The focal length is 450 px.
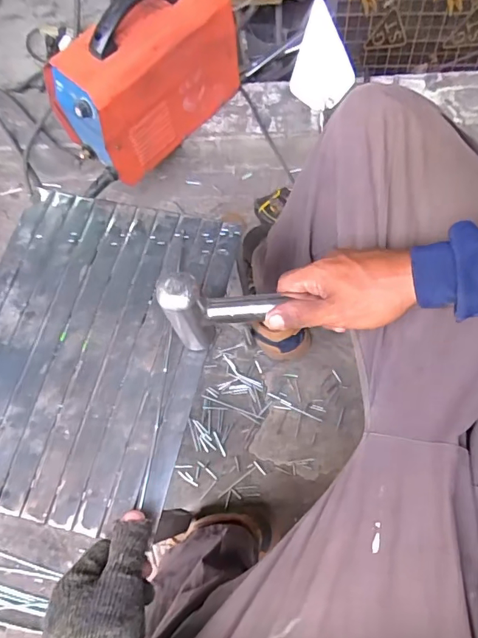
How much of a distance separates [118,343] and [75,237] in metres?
0.14

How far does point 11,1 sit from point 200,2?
4.215 feet

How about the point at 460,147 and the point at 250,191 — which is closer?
the point at 460,147

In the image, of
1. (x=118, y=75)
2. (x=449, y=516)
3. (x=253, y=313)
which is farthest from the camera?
(x=118, y=75)

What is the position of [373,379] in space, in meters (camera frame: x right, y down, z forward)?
(0.128, 0.058, 0.418)

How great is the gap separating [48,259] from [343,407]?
1.782 ft

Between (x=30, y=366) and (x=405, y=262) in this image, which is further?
(x=30, y=366)

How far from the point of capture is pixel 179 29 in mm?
800

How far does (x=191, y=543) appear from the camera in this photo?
62.0 cm

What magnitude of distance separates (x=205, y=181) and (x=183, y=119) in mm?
142

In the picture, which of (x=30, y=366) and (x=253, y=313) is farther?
(x=30, y=366)

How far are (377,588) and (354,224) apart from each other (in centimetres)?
33.7

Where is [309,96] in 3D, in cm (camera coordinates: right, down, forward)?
(14.6, -44.7, 94.9)

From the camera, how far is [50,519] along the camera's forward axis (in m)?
0.41

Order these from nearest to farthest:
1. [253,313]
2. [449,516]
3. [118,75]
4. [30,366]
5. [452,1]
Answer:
[449,516]
[253,313]
[30,366]
[118,75]
[452,1]

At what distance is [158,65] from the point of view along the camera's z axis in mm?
770

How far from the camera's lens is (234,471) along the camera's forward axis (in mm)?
793

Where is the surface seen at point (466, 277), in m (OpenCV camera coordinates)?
(0.169, -0.030, 0.329)

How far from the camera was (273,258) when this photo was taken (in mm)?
653

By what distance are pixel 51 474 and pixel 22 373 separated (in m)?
0.11

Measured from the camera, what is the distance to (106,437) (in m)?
0.45

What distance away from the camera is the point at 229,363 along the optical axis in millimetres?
868

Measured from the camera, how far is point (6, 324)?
493 millimetres
